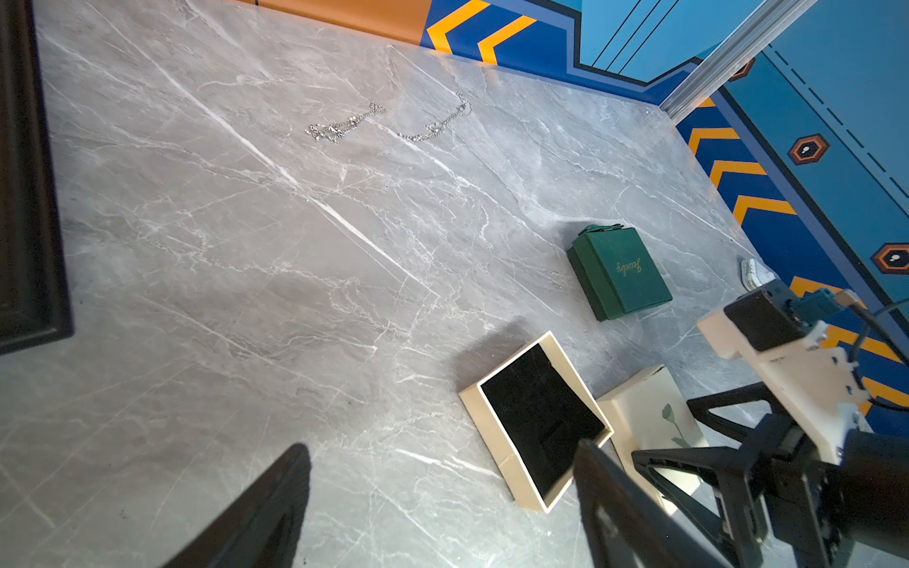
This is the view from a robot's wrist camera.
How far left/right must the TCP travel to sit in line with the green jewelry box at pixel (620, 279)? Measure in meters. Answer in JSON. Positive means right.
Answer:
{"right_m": 0.176}
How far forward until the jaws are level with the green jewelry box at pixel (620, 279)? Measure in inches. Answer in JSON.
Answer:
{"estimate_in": 8.7}
